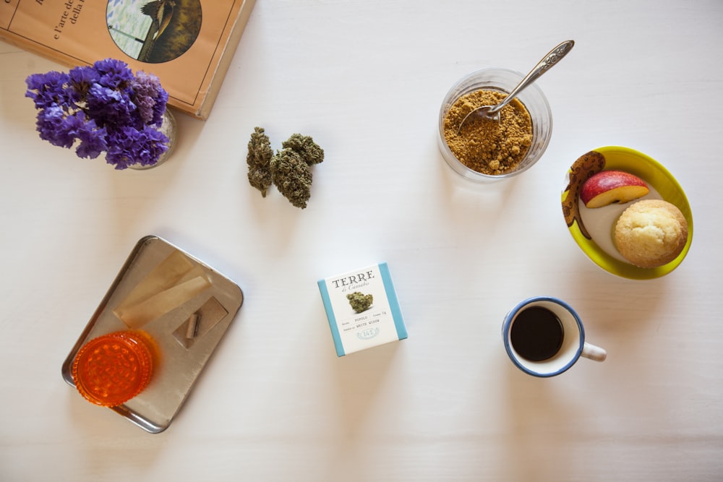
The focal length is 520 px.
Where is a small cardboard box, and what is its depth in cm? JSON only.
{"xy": [362, 308], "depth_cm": 45.9}
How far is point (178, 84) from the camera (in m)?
0.474
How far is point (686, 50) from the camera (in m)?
0.490
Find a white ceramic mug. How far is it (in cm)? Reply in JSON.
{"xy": [567, 345], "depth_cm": 45.3}
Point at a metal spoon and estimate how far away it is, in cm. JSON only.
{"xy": [522, 85], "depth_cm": 42.2}
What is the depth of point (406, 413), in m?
0.496
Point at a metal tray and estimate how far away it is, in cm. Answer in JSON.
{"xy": [165, 328], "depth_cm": 49.3}
